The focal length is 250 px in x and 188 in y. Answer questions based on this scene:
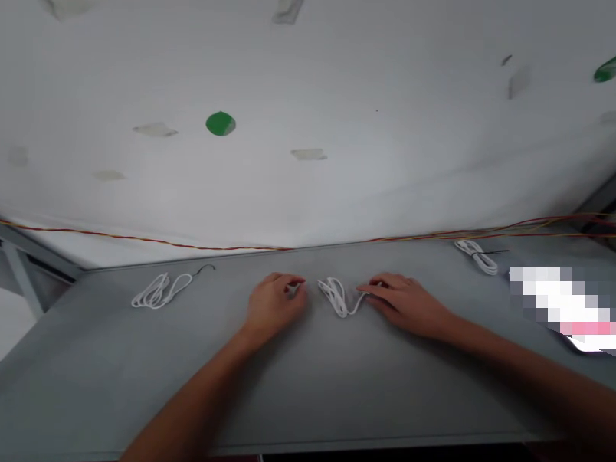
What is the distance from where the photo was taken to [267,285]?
367mm

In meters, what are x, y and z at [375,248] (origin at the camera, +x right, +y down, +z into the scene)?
(0.152, 0.055, 0.555)

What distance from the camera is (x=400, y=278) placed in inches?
15.52

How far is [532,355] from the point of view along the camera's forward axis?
0.934 ft

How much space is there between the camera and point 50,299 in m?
0.530

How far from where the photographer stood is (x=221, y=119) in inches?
12.93

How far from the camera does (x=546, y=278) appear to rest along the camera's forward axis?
51.9 cm

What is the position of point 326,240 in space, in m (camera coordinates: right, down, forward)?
(0.042, 0.031, 0.550)

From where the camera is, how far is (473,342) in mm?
300

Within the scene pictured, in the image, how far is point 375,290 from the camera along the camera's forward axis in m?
0.385

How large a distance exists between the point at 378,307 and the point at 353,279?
9.2 centimetres

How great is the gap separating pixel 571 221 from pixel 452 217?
27.2 cm

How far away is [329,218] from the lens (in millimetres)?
513

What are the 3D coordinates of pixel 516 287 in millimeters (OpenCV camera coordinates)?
(339, 123, 405)
